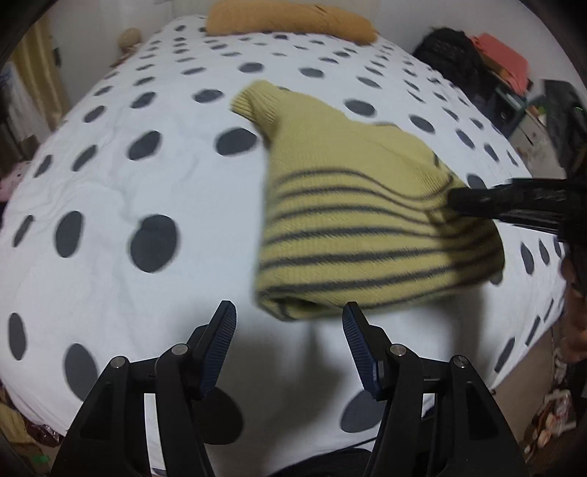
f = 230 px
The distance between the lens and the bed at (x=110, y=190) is 21.8 centimetres.
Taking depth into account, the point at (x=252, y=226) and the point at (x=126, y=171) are 20.4 centimetres apart.
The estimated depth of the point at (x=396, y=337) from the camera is 18.5 centimetres.
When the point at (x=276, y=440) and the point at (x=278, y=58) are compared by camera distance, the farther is the point at (x=278, y=58).
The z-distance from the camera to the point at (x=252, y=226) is 21.9 centimetres.
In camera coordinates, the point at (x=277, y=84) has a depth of 36.4 centimetres.
